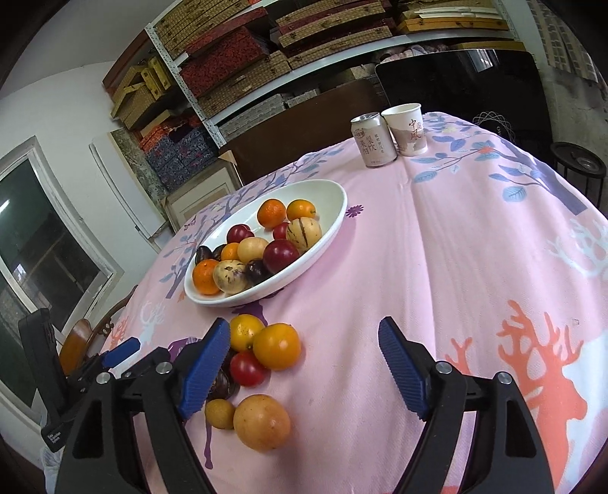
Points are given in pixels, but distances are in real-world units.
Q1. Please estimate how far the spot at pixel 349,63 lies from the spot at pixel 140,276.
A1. 1718 mm

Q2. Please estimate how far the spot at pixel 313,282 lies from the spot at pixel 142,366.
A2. 184 mm

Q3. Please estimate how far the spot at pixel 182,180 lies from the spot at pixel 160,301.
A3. 1328 mm

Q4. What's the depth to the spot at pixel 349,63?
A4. 871 mm

